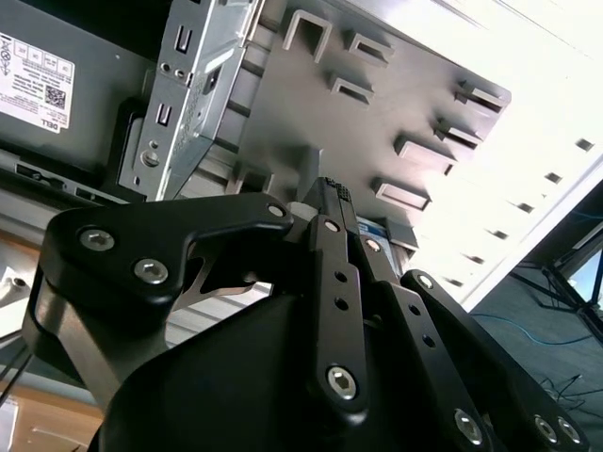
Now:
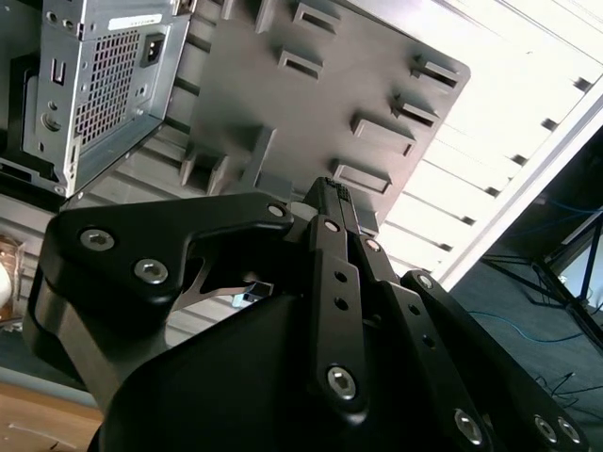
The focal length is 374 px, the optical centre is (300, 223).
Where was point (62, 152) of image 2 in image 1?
[157, 185]
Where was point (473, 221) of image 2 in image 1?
[505, 236]
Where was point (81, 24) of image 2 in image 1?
[191, 73]
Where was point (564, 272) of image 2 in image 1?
[574, 276]
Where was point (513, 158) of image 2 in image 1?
[547, 176]
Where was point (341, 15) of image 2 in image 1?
[393, 44]
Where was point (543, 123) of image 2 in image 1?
[577, 143]
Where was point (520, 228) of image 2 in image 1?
hidden
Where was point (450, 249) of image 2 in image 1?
[482, 261]
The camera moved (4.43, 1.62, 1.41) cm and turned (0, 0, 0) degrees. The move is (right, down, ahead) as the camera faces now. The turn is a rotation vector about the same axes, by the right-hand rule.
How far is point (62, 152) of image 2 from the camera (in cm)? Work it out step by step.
In image 1: (157, 185)
Lens distortion: small
Without the rotation = (157, 185) rotated by (0, 0, 0) degrees = (157, 185)
Parallax in x = 157 − 62 = 95 px
Pixels from centre = 157 − 300 = -143 px
Depth = (focal length × move right − pixels from centre × move ahead) / parallax = (374 × 4.43 − (-143) × 1.41) / 95 = (1656.82 − (-201.63)) / 95 = 1858.45 / 95 = 19.6 cm
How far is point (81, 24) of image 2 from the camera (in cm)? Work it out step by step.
In image 1: (191, 73)
Lens distortion: small
Without the rotation = (191, 73) rotated by (0, 0, 0) degrees = (191, 73)
Parallax in x = 191 − 81 = 110 px
Pixels from centre = 191 − 300 = -109 px
Depth = (focal length × move right − pixels from centre × move ahead) / parallax = (374 × 4.43 − (-109) × 1.41) / 110 = (1656.82 − (-153.69)) / 110 = 1810.51 / 110 = 16.5 cm
